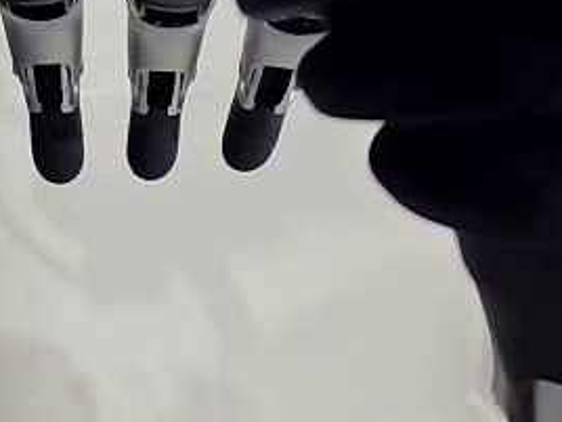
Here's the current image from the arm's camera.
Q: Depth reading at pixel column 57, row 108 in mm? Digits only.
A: 152
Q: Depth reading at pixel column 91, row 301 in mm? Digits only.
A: 260
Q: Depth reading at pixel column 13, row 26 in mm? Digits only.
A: 130
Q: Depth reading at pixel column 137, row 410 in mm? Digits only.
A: 250
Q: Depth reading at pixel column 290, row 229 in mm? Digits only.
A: 290
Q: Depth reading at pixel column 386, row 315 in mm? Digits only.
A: 308
